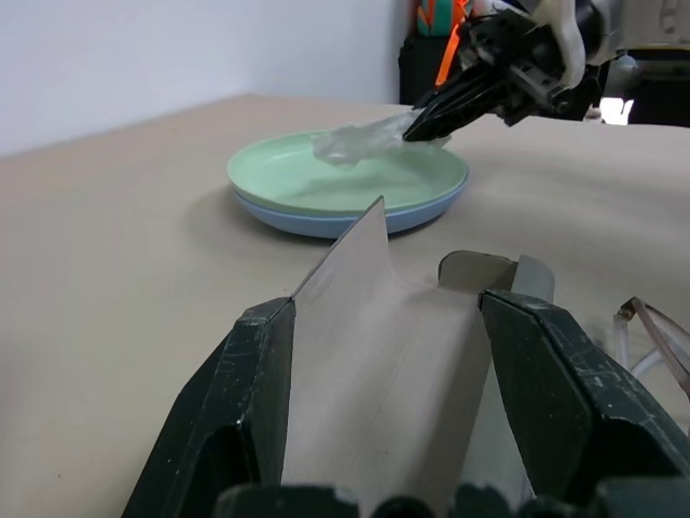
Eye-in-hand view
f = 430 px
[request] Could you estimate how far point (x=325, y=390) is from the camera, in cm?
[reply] About 18.4 cm from the camera.
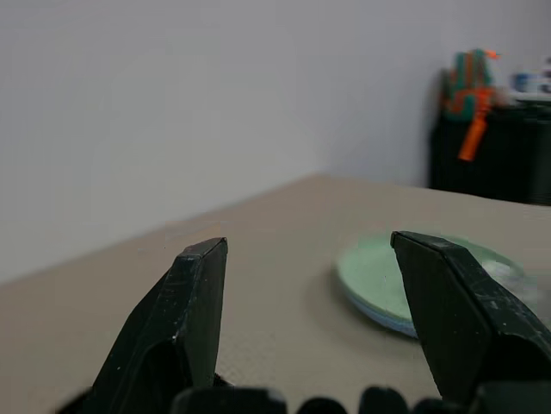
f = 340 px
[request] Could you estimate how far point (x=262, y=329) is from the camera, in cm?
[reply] About 34.1 cm from the camera.
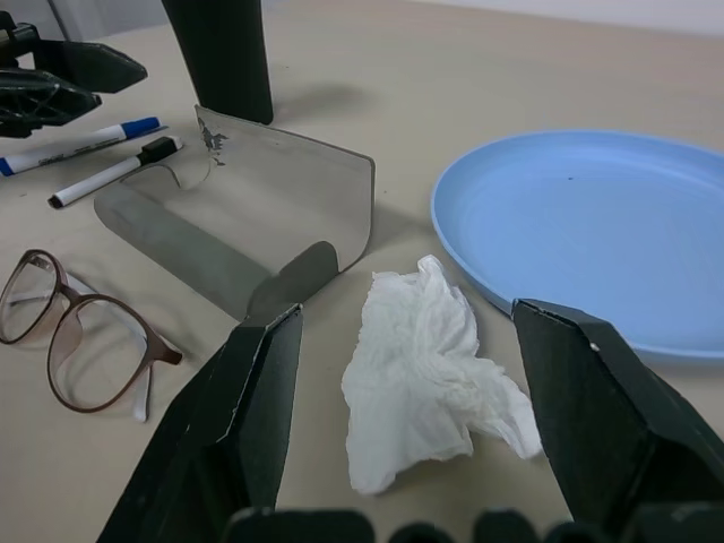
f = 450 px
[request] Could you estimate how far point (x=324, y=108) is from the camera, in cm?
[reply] About 41.4 cm from the camera.
